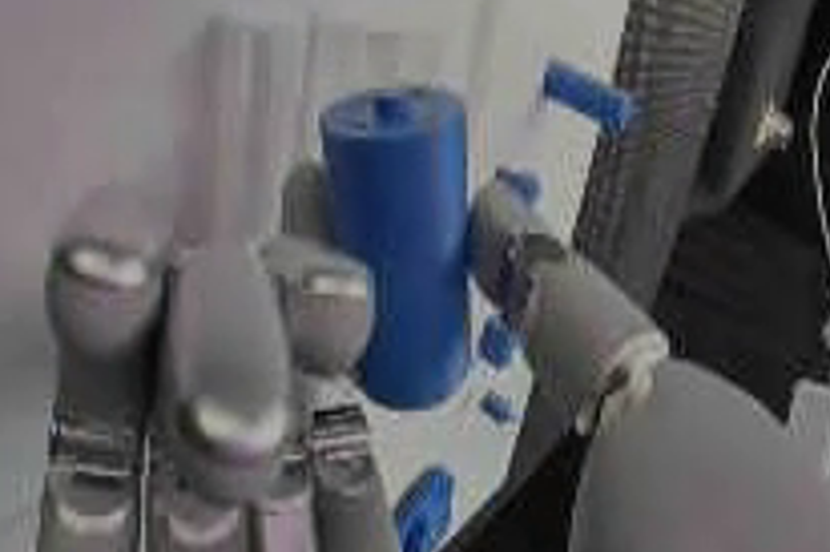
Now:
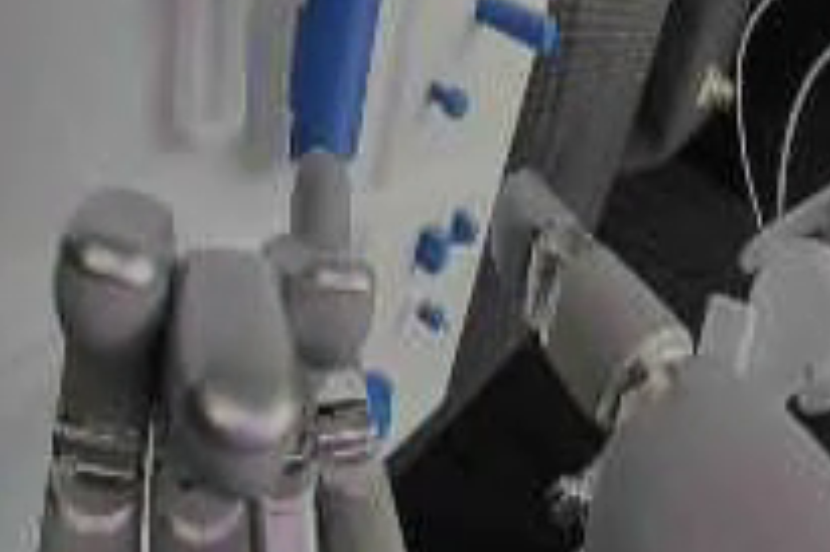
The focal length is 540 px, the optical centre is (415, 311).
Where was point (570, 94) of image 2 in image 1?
[630, 160]
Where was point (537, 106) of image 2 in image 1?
[600, 180]
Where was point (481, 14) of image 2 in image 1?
[548, 88]
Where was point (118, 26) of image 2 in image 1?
[142, 140]
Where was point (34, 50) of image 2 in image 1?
[43, 175]
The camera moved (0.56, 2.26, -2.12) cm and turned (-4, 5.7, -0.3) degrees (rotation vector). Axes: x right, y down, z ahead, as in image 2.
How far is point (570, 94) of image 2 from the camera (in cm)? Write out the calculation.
In image 1: (630, 160)
Lens distortion: too large to triangulate
Depth by eye ≈ 45.0 cm
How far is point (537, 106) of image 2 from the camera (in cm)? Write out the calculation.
In image 1: (600, 180)
Lens distortion: too large to triangulate
Depth by eye ≈ 40.2 cm
